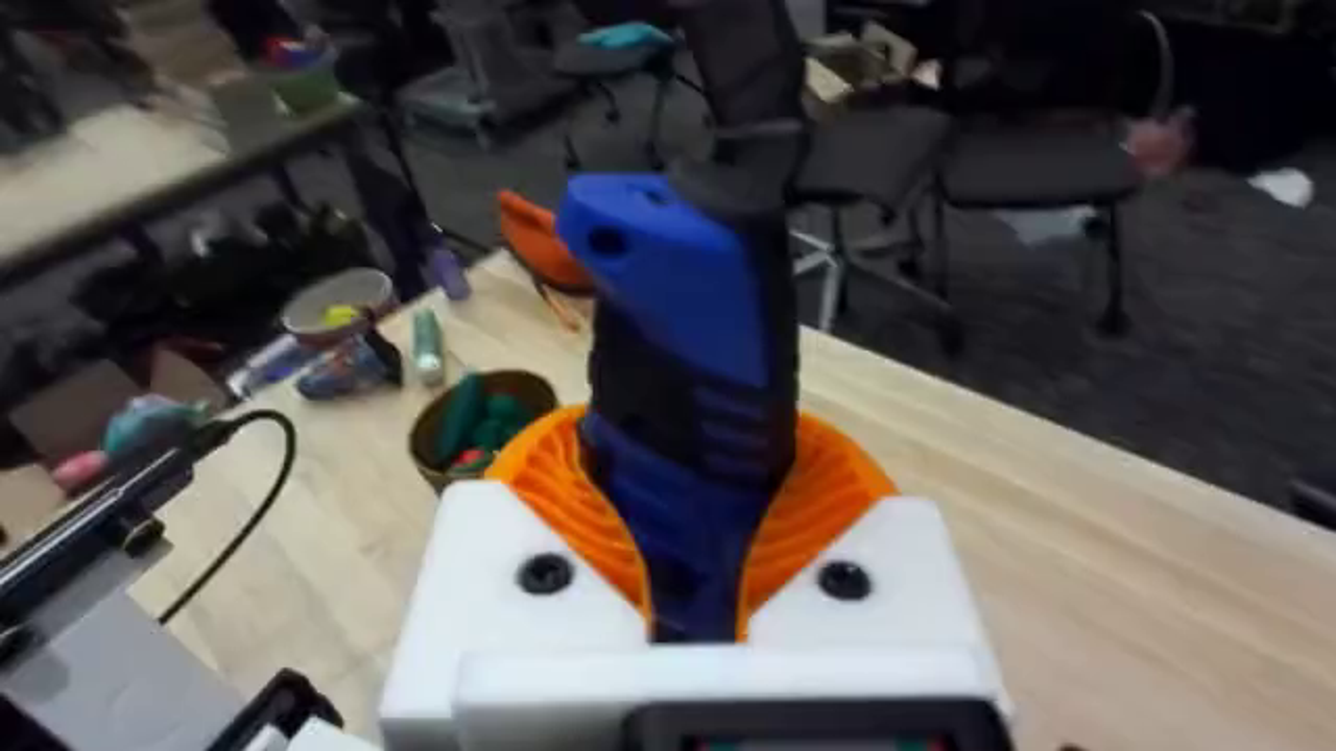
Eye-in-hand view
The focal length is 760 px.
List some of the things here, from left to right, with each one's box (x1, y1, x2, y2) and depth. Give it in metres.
cardboard box: [0, 350, 230, 555], 1.056 m
round bowl: [282, 267, 397, 346], 1.074 m
round bowl: [409, 371, 557, 492], 0.730 m
green bottle: [413, 309, 445, 386], 0.902 m
purple bottle: [428, 238, 472, 300], 1.039 m
green toy vegetable: [434, 373, 486, 467], 0.710 m
green toy vegetable: [470, 417, 507, 451], 0.710 m
green toy vegetable: [486, 392, 528, 423], 0.719 m
orange plastic object: [497, 190, 593, 294], 1.048 m
black office chair: [551, 0, 691, 169], 3.567 m
black office chair: [676, 0, 960, 350], 1.938 m
cardboard box: [806, 21, 916, 117], 3.483 m
black office chair: [937, 0, 1142, 334], 2.551 m

